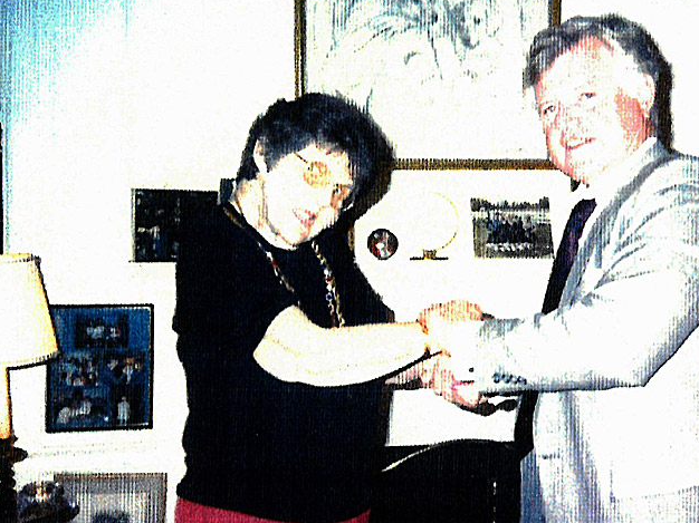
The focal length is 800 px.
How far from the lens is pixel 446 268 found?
1391mm

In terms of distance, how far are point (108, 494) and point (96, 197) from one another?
1.62ft

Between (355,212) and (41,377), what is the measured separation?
0.59 meters

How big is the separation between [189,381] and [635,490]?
30.6 inches

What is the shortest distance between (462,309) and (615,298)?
0.84 feet

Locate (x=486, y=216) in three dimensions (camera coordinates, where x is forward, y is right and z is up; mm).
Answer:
(1395, 238, 78)

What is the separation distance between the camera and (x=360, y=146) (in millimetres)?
1384

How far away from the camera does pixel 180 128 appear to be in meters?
1.33

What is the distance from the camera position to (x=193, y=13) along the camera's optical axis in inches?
52.4

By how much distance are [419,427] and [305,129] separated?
56cm

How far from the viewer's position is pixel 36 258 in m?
1.31

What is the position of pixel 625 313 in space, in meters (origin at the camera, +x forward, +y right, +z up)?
(1.32, 0.46, -0.09)

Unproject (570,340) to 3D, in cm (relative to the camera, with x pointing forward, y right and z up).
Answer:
(135, 37, -13)

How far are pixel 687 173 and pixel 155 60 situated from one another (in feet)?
3.02

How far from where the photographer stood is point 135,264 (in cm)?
134

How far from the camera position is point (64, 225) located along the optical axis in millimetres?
1313

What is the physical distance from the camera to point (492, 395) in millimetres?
1404

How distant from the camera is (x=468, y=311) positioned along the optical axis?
1385 millimetres
